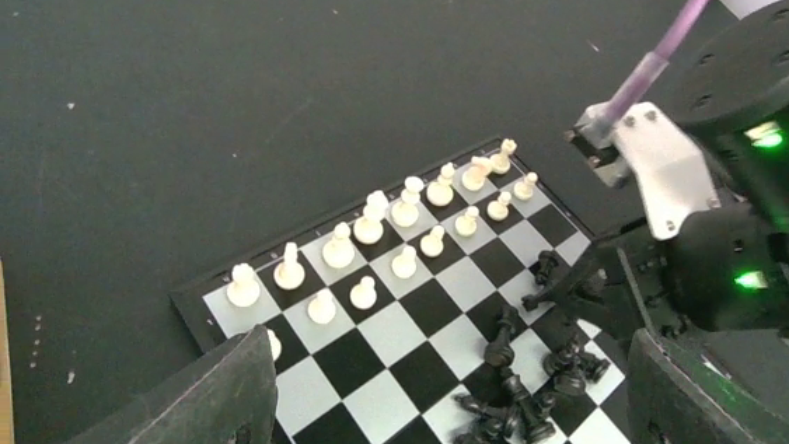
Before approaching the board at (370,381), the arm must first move 48 mm left and 170 mm down.
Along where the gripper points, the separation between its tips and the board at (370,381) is 159 mm.
